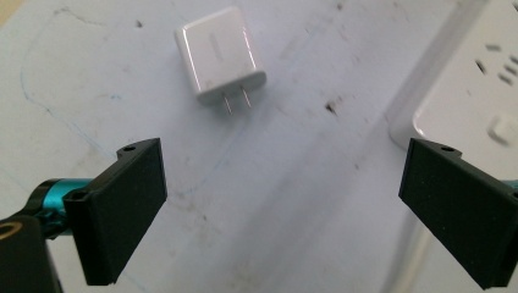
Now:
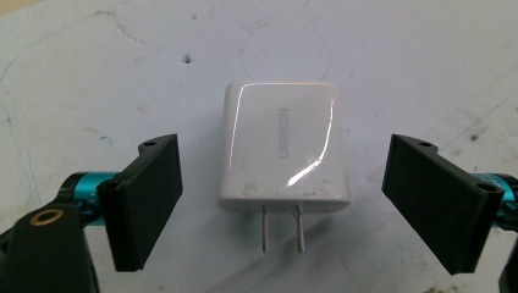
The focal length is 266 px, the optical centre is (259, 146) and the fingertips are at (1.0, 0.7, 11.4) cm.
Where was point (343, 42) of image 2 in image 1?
out of view
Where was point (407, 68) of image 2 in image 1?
out of view
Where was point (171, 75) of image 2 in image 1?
[134, 39]
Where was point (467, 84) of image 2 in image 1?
out of view
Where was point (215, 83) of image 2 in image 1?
[165, 34]
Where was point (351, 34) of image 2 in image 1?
out of view
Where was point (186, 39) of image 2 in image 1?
[131, 9]
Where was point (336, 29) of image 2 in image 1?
out of view
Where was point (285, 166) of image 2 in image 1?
[223, 65]
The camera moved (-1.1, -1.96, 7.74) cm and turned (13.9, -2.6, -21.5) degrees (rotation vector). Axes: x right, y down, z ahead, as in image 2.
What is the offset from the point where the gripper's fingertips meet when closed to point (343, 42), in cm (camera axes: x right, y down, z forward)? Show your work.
In image 1: out of view, so can't triangulate
Depth ≈ 14.8 cm
Right of the camera = (x - centre x) × depth / focal length = (343 - 259) × 14.8 / 266 = 4.7 cm
Down from the camera = (y - centre y) × depth / focal length = (42 - 146) × 14.8 / 266 = -5.8 cm
From the fingertips = (right, down, depth) - fingertips = (4.7, -5.8, 14.8) - (1.0, 0.7, 11.4) = (3.7, -6.5, 3.4) cm
Between the fingers? no
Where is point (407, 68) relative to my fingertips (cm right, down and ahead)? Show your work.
In image 1: out of view, so can't triangulate
Depth ≈ 14.1 cm
Right of the camera = (x - centre x) × depth / focal length = (407 - 259) × 14.1 / 266 = 7.8 cm
Down from the camera = (y - centre y) × depth / focal length = (68 - 146) × 14.1 / 266 = -4.1 cm
From the fingertips = (right, down, depth) - fingertips = (7.8, -4.1, 14.1) - (1.0, 0.7, 11.4) = (6.8, -4.8, 2.7) cm
Between the fingers? no
